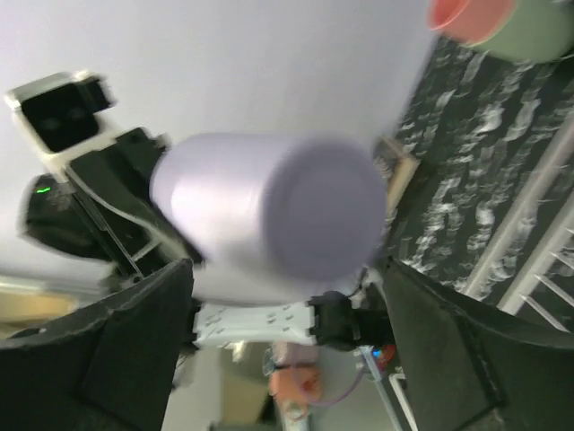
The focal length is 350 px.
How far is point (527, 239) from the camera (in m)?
0.403
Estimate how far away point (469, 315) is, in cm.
8.4
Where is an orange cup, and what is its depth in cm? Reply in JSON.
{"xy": [467, 21], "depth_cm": 36.9}
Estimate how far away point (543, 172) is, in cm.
39.9
